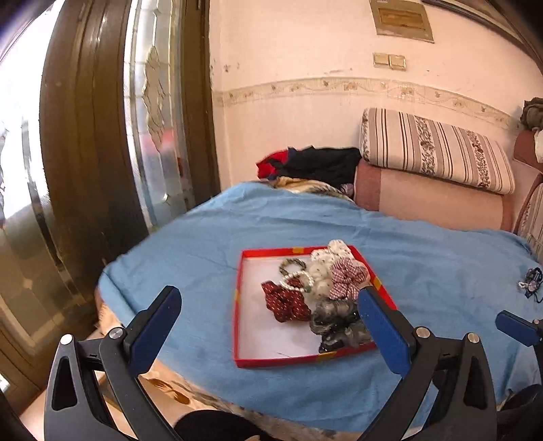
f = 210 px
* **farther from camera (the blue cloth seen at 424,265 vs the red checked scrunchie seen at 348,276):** The blue cloth
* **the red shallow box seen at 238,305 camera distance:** 32.8 cm
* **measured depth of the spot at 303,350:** 26.4 cm
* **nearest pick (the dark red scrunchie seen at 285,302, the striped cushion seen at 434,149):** The dark red scrunchie
